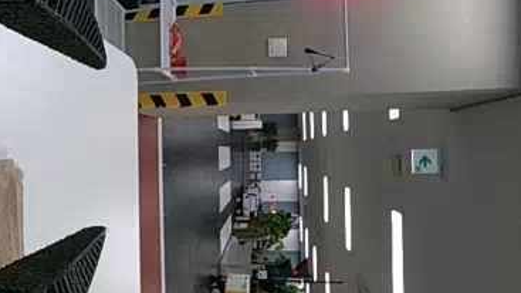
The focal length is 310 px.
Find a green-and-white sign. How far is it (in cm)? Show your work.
Location: (426, 157)
Endpoints: (412, 161), (439, 161)
Apparent size = 439 − 412 = 27 px
Physical size ≈ 24.1 cm
Depth = focal length × physical size / apparent size = 310 × 24.1 / 27 = 276.7 cm
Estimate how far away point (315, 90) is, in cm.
206.6
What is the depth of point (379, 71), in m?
2.006
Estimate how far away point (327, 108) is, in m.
2.664
